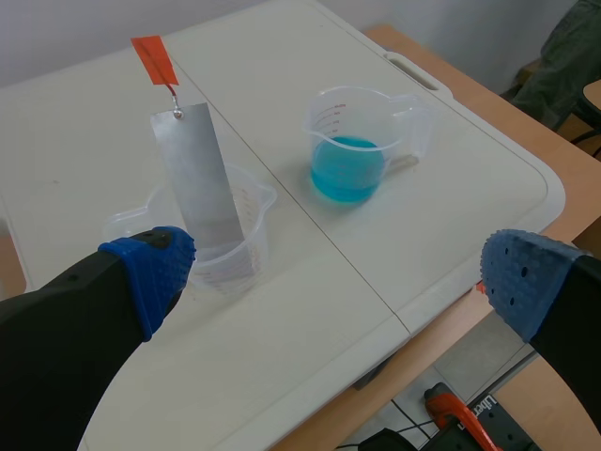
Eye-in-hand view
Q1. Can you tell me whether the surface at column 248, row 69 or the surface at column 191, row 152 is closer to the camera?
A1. the surface at column 191, row 152

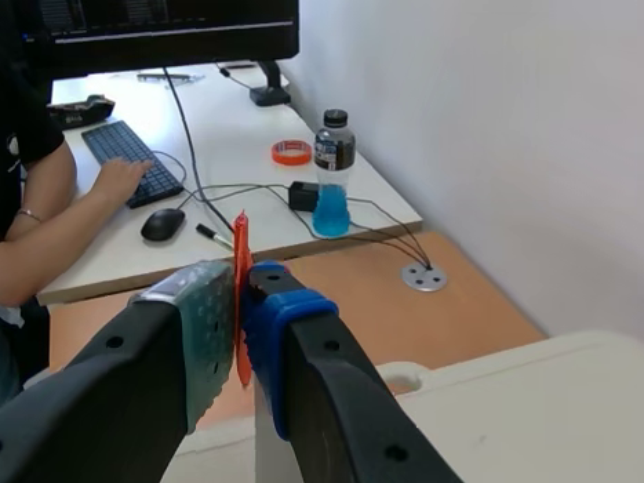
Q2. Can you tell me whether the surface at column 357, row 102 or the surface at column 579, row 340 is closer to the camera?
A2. the surface at column 579, row 340

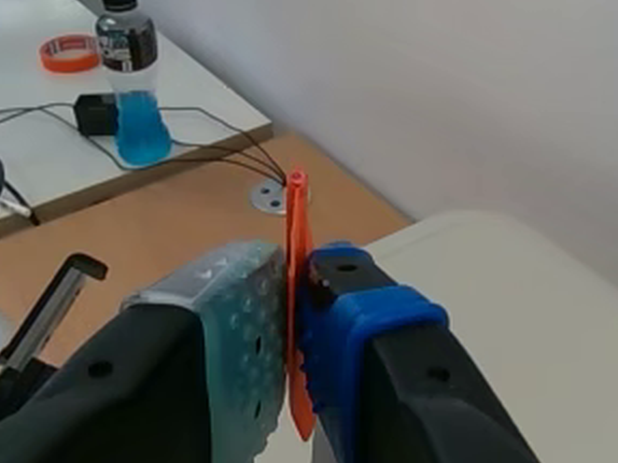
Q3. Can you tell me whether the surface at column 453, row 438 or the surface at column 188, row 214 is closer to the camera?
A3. the surface at column 453, row 438

